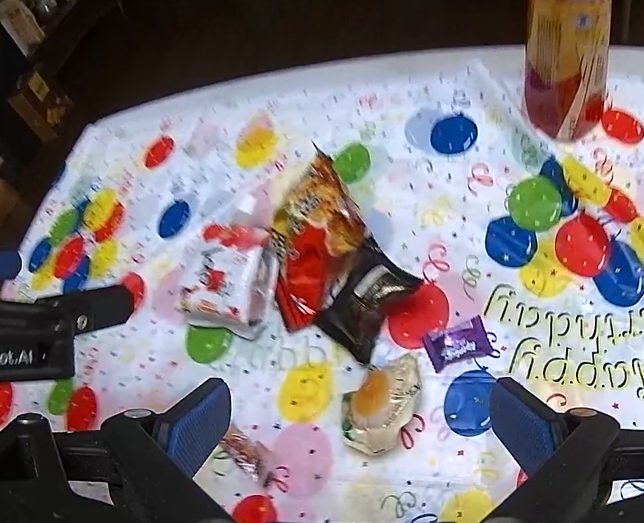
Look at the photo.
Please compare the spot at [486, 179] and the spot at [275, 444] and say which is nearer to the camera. The spot at [275, 444] is closer to the camera.
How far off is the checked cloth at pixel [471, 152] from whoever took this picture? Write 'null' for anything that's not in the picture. null
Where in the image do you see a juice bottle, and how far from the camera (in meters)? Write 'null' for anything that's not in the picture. [567, 32], 0.291 m
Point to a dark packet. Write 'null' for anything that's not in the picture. [366, 300]
